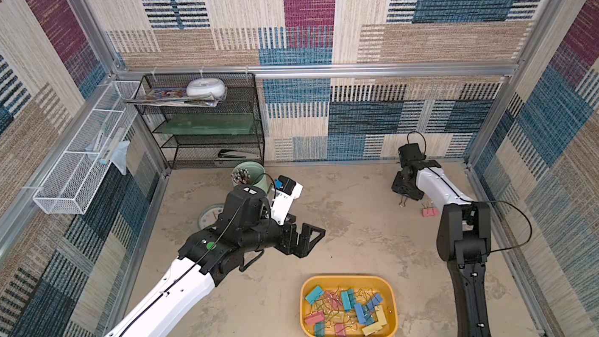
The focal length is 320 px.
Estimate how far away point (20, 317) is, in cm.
64.1
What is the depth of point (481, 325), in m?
0.667
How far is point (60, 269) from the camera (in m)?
0.746
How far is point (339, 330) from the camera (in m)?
0.832
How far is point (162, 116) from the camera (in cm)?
107.2
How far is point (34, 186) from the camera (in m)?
0.649
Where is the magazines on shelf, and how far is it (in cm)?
(154, 96), 92.7 cm
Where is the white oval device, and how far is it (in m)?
(202, 87), 0.905 m
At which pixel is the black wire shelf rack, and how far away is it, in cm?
(198, 121), 100.2 cm
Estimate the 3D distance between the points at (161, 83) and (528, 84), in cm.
108.4
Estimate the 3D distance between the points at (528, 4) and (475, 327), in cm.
82.5
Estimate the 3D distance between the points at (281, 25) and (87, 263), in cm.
80.8
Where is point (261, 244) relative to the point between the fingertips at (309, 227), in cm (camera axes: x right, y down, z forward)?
-9.2, 1.9, -11.8
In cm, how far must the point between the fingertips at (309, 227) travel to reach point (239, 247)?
21.8
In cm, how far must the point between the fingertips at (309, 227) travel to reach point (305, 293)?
24.4
